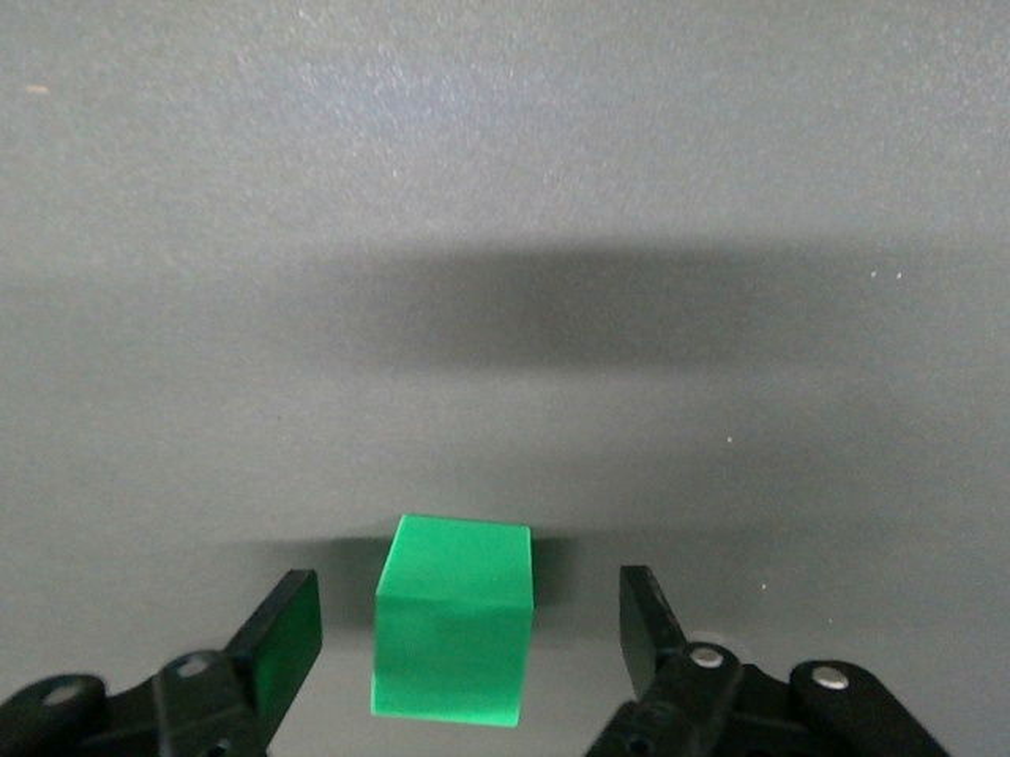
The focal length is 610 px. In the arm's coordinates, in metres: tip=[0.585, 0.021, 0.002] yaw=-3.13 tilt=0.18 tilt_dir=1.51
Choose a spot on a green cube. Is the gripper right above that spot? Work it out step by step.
Green cube: pixel (453, 620)
Where the gripper would land: (471, 616)
Gap right in the image ≈ -0.002 m
Gap up in the image ≈ 0.019 m
Image right, in the arm's axes = (cos(yaw), sin(yaw)) = (cos(-3.13), sin(-3.13)) = (-1.000, -0.012)
Image up, in the arm's axes = (-sin(yaw), cos(yaw)) = (0.012, -1.000)
Move = gap right × image right + gap up × image up = -0.002 × (-1.000, -0.012) + 0.019 × (0.012, -1.000) = (0.002, -0.019) m
Target = tip + move = (0.585, 0.021) + (0.002, -0.019) = (0.587, 0.002) m
Length of the move = √(0.002² + (-0.019)²) = 0.019 m
Lined up (within 0.02 m)? 0.019 < 0.02, so yes
